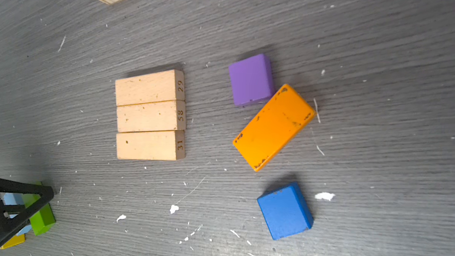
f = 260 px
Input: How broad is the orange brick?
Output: Roughly 2.9 cm
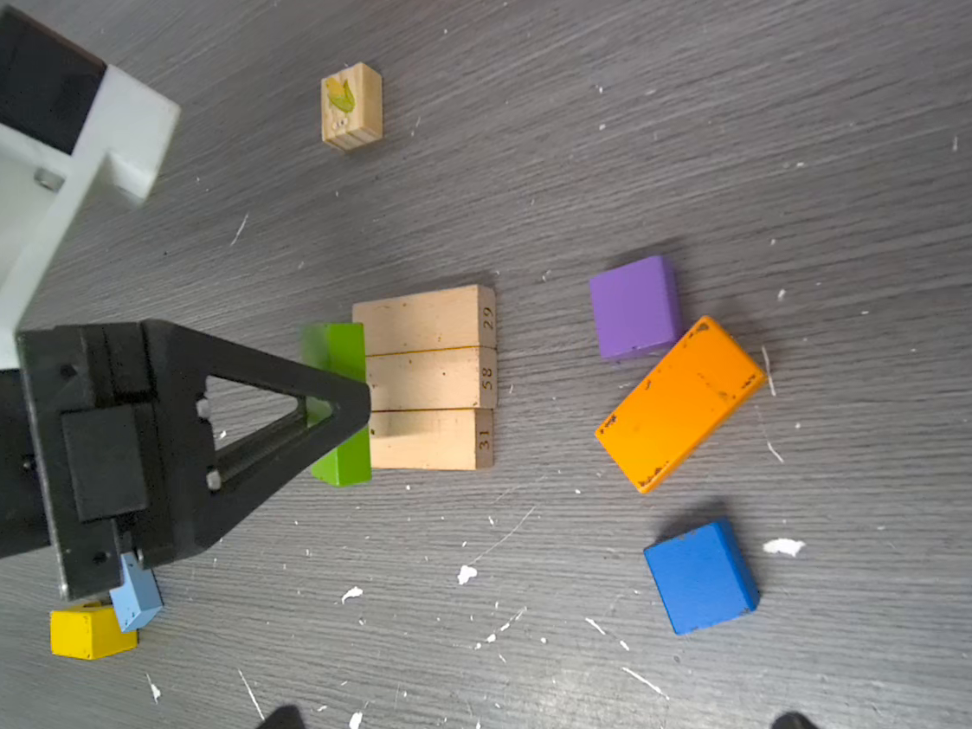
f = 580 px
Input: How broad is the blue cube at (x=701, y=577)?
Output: Roughly 3.1 cm
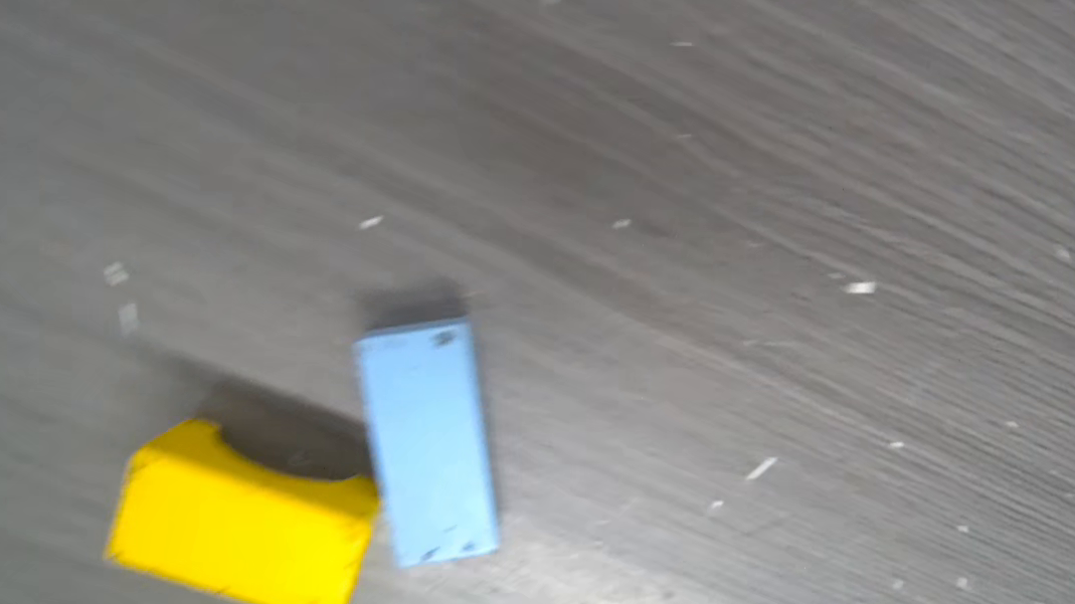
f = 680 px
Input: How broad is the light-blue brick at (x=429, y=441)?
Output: Roughly 3.0 cm
